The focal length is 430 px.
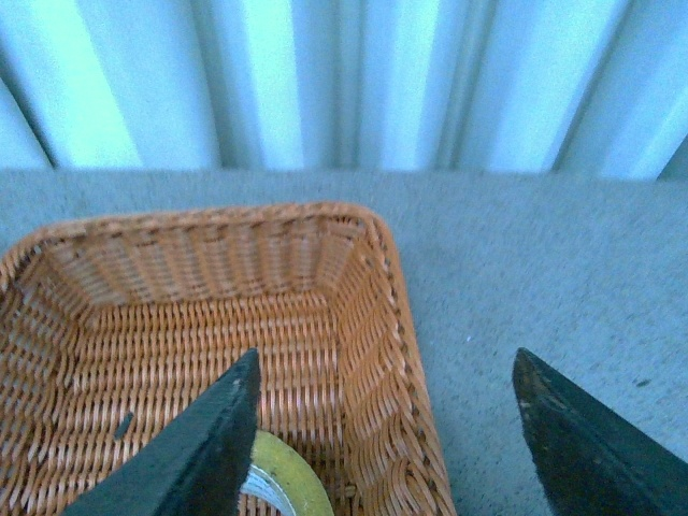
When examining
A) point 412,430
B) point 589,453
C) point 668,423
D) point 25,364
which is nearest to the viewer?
point 589,453

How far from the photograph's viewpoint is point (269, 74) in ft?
1.224

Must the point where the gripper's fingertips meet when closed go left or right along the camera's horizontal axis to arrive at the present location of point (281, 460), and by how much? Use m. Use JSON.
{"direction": "left", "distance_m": 0.035}

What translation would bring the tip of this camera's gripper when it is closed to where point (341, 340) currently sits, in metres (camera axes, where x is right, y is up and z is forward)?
(-0.010, -0.029, 0.185)

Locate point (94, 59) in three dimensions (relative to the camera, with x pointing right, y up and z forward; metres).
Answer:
(-0.208, 0.169, 0.351)

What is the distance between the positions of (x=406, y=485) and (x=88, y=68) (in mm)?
397

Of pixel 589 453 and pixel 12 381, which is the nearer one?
pixel 589 453

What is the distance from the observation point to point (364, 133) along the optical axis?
441mm

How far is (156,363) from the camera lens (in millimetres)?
274

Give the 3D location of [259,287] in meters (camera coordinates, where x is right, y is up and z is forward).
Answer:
(-0.062, -0.017, 0.312)

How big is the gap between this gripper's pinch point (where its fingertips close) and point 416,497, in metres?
0.117

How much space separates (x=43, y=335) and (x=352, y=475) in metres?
0.202

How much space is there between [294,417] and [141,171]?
0.315 m

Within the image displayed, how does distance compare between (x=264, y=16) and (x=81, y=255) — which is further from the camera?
(x=264, y=16)

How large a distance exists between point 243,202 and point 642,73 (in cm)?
38.4

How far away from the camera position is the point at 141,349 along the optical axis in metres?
0.282

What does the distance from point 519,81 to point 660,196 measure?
0.187 meters

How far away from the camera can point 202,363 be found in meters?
0.275

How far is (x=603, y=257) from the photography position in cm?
36.3

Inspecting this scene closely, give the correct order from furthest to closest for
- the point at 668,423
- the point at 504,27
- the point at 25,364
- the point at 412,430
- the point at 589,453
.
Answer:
1. the point at 504,27
2. the point at 668,423
3. the point at 25,364
4. the point at 412,430
5. the point at 589,453

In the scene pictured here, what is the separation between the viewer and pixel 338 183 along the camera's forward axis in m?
0.430

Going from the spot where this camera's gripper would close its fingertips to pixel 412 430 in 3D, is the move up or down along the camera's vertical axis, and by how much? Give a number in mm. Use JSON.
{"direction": "down", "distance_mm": 54}

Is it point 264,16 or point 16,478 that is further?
point 264,16

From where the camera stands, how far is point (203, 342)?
28.6 cm

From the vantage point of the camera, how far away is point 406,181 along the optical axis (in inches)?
17.06

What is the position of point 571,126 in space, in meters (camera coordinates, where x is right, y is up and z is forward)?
(0.219, 0.133, 0.411)

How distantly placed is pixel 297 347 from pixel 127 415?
0.353 feet
